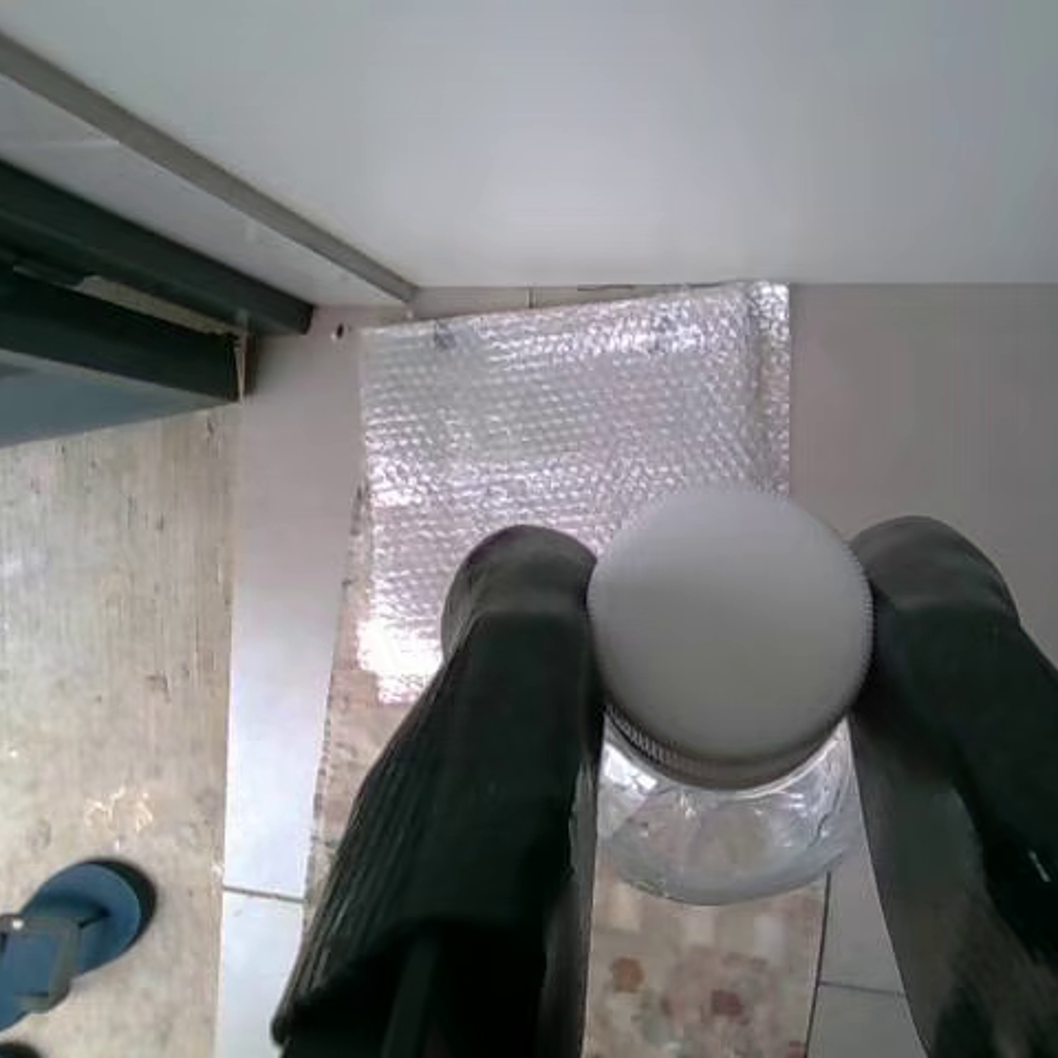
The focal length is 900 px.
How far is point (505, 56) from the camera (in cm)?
34.1
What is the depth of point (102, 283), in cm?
59.7
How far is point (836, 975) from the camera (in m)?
0.629
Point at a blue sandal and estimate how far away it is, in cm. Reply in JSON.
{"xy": [45, 984], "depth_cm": 80.6}
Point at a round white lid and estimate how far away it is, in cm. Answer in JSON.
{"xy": [730, 631], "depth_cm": 8.0}
